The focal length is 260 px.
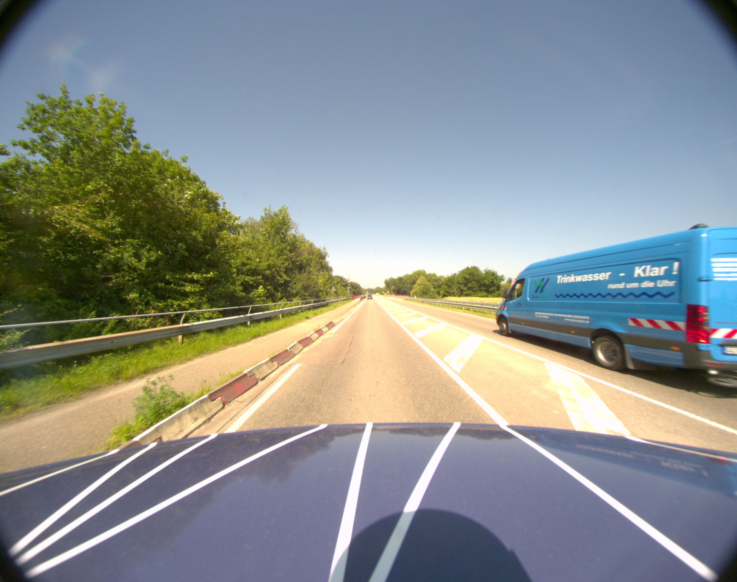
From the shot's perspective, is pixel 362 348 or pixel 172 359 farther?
pixel 362 348

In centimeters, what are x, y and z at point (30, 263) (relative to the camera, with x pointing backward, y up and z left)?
(-609, 71, 800)

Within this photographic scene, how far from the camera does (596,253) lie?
5.62 m

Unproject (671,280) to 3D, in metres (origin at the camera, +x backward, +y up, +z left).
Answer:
(-4.11, 0.21, -4.78)

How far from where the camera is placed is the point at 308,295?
23815 mm

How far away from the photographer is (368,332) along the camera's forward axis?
1155 centimetres

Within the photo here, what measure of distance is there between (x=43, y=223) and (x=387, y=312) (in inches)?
385

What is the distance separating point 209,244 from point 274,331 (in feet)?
16.7

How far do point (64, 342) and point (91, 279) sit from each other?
2.17m

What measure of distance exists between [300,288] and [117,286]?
1460 cm

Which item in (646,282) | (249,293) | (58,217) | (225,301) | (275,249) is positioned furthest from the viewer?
(275,249)

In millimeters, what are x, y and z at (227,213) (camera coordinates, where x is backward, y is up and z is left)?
(-11329, 3516, 6220)

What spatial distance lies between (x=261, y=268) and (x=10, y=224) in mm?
12124

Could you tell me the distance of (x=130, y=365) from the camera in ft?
18.0

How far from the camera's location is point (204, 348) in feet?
24.1

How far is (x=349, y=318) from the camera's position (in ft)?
59.1

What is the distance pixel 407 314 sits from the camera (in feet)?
32.2

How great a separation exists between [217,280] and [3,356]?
7.73m

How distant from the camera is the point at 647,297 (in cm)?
443

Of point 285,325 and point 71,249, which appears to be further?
point 285,325

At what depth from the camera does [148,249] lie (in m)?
7.93

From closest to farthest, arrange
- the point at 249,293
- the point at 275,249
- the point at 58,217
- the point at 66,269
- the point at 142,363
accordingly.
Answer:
the point at 142,363, the point at 58,217, the point at 66,269, the point at 249,293, the point at 275,249
